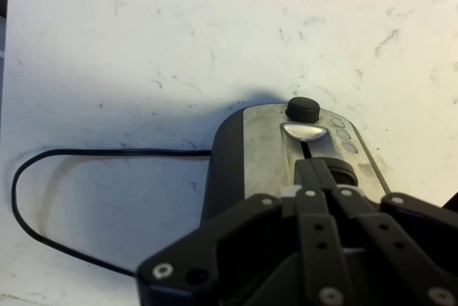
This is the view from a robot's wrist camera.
1. Distance of the black knob at (303, 110) from the lens (centimeters)? Just the number.
25.0
2. Give me the direct distance from the black knob at (303, 110) to the silver end panel at (265, 157). Measure in centimeters. Just the number.
6.4
3. how wide would u say the black knob at (303, 110) is
Measure in centimeters. Just the number.
2.7
4. How far is the silver end panel at (265, 157) from me, looking through this camera (centimeters)? Just the number.
20.9
